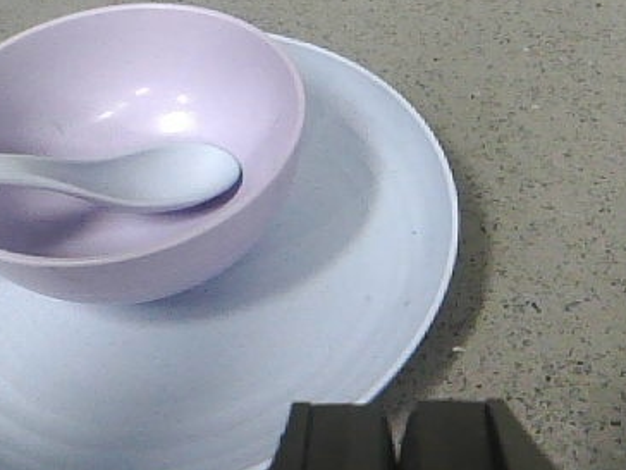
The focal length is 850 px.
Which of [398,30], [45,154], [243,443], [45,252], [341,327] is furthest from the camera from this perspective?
[398,30]

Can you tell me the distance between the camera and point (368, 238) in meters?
0.334

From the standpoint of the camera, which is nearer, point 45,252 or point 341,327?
point 341,327

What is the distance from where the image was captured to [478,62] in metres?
0.412

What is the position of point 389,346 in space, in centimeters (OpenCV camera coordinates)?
(2.5, 3.7, 28.1)

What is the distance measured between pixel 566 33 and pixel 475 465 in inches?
14.55

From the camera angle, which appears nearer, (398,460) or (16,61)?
(398,460)

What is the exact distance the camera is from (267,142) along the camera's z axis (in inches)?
13.37

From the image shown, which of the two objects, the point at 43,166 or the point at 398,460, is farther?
the point at 43,166

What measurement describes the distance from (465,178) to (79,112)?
0.161 m

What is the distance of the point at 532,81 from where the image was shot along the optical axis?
1.312ft

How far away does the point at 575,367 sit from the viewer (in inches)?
11.70

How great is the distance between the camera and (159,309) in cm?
32.0

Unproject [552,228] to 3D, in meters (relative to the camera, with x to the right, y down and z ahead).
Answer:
(0.098, -0.003, 0.340)

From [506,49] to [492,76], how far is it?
23 mm

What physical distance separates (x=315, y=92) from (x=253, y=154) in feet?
0.149

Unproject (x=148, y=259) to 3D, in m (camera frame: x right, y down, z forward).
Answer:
(-0.050, 0.007, 0.267)

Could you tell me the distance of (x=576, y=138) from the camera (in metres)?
0.373

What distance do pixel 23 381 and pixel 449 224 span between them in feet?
0.517

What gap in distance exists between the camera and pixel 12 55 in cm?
33.9

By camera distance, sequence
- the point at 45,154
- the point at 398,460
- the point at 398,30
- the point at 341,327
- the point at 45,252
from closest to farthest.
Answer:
the point at 398,460
the point at 341,327
the point at 45,252
the point at 45,154
the point at 398,30

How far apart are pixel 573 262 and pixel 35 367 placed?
0.202 metres

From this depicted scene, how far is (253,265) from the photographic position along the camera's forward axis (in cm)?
33.0
